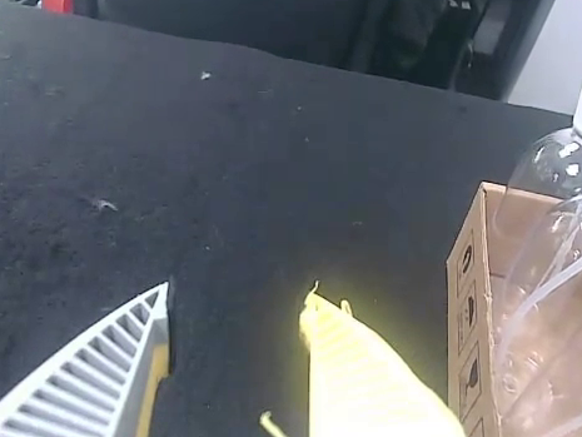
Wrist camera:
(1) Estimate the real-world distance between the bare counter at column 36, row 127 and the spot at pixel column 190, row 411. In meters, please. Just the number.
Solution: 0.215
(2) For this image, determine the depth of the bare counter at column 36, row 127. In meters, please. Just the number.
Solution: 0.345
(3) I'd like to know the distance between the spot at pixel column 339, row 75 and the spot at pixel column 279, row 0. In meters, please. Just the number.
Solution: 0.199
(4) What is the depth value of the spot at pixel column 531, row 46 in meters? Just the number.
Solution: 1.777
